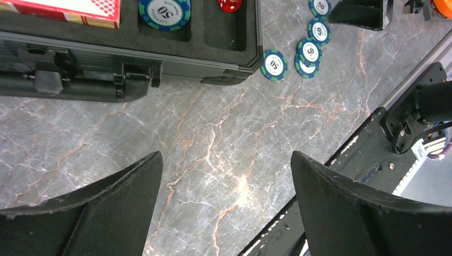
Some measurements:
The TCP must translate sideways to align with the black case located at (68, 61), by 11.3 centimetres to the left.
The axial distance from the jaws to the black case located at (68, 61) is 6.2 centimetres.
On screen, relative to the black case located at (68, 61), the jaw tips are lower.
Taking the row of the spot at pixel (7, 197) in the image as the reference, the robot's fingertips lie above it.
